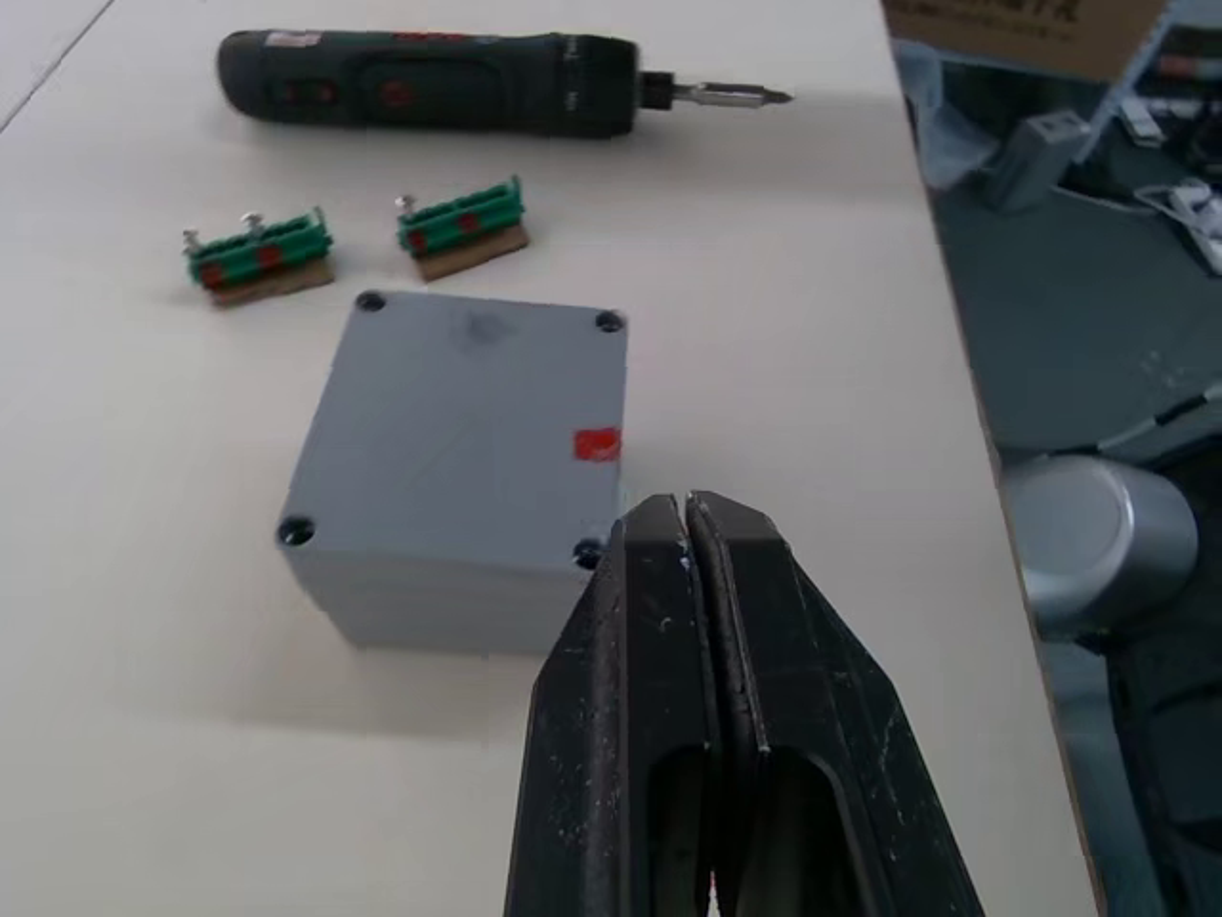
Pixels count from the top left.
**Question:** The grey box @ (455, 472) width? No need to be exact. Reply in plain English.
**Answer:** Just about 70 millimeters.

**Question:** Between the grey box @ (455, 472) and the electric screwdriver @ (554, 85), what's the distance? No need to be exact. Reply in plain English.
**Answer:** I get 202 millimeters.

